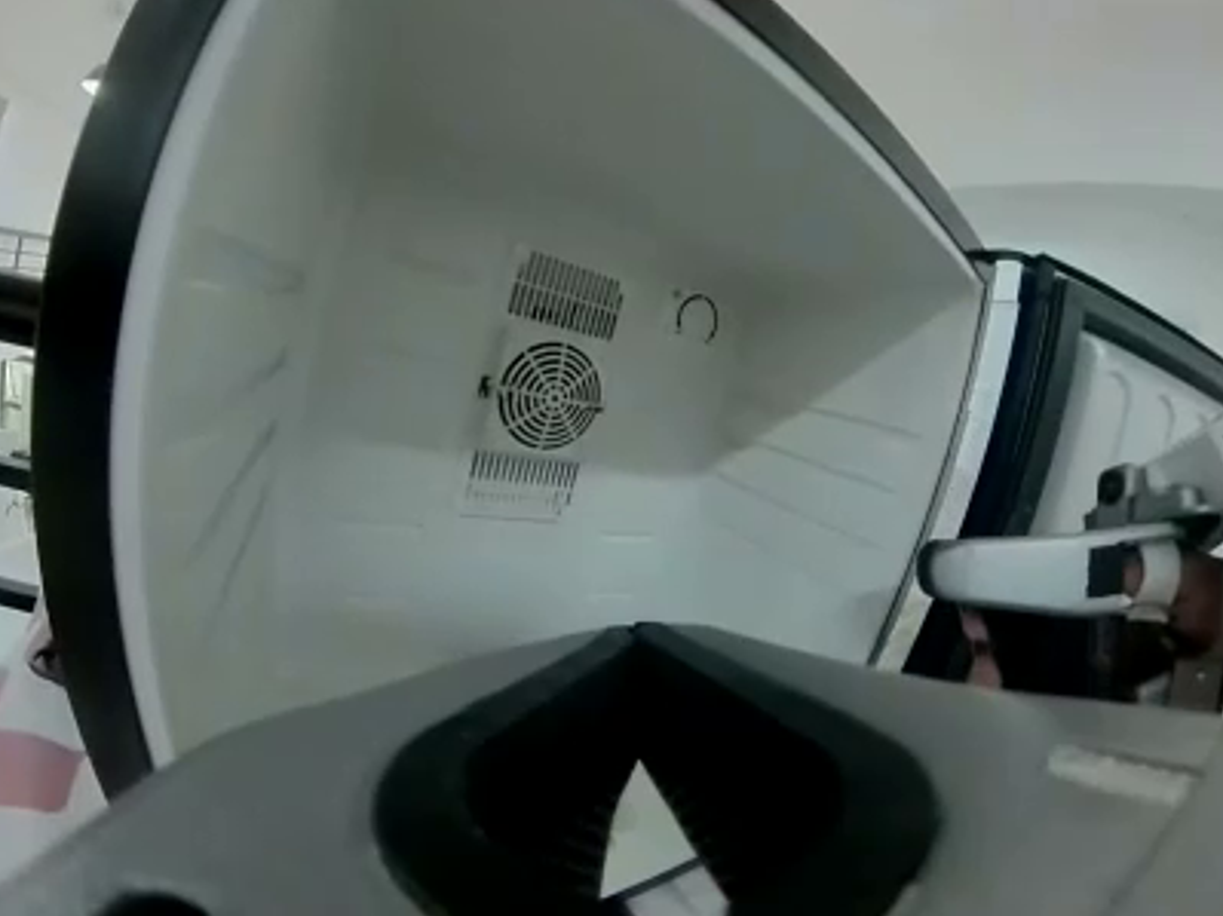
What width must the gripper clear to close on the round fan?
1. 304 mm
2. 586 mm
3. 158 mm
4. 82 mm
=> 4
